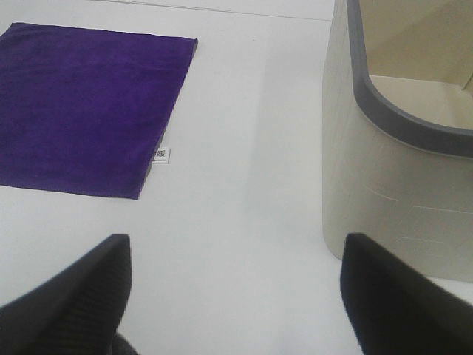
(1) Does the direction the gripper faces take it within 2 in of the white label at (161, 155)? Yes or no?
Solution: no
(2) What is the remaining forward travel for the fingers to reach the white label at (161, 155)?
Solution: 34.9 cm
